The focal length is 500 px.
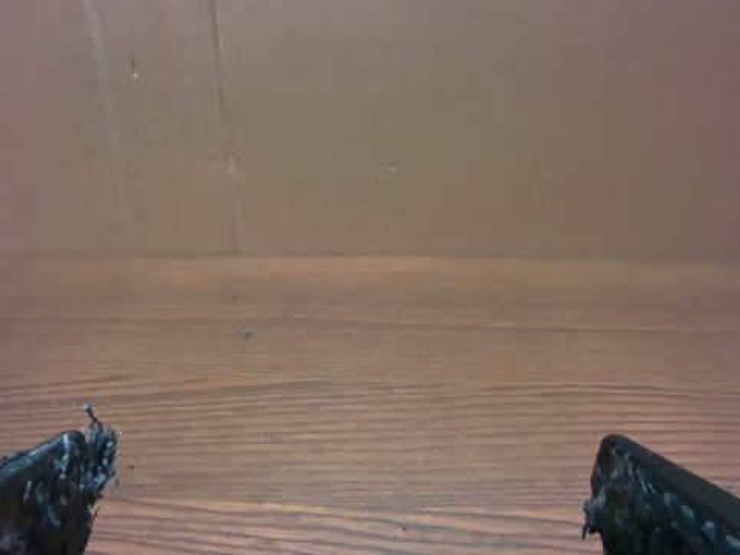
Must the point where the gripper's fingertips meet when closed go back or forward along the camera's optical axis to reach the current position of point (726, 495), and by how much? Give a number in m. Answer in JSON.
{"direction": "back", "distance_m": 0.024}

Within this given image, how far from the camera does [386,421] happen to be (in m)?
0.37

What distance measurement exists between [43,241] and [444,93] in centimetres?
54.3

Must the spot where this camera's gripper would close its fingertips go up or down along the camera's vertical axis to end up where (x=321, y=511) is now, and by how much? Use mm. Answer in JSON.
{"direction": "down", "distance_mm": 105}

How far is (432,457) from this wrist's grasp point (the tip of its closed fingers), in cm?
26.0

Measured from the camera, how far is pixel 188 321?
493 millimetres

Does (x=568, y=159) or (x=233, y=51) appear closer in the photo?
(x=233, y=51)

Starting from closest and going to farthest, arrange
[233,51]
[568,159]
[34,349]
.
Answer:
[34,349], [233,51], [568,159]

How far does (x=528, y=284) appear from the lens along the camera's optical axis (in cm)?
56.3

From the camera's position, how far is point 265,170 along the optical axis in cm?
59.6

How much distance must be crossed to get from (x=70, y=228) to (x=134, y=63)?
9.17 inches

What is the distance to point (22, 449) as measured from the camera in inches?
13.26

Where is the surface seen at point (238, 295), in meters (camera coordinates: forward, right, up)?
(0.541, -0.144, -0.019)

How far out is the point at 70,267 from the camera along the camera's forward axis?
60.9 cm

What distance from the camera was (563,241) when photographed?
624mm

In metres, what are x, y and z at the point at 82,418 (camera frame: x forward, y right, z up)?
(0.366, -0.216, -0.106)

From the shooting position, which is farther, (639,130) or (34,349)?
(639,130)

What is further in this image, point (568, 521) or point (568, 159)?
point (568, 159)

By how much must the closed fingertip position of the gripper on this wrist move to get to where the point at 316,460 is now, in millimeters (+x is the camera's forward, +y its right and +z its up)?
(238, -32, -87)

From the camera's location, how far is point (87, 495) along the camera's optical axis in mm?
86

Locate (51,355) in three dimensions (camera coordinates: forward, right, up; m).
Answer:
(0.438, -0.287, -0.070)

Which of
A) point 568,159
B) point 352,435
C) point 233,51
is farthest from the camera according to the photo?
point 568,159

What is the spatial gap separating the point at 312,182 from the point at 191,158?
14.7 cm

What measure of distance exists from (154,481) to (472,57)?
1.628 feet

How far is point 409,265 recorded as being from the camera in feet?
2.00

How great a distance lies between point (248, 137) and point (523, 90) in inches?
12.37

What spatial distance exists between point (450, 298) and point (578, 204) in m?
0.21
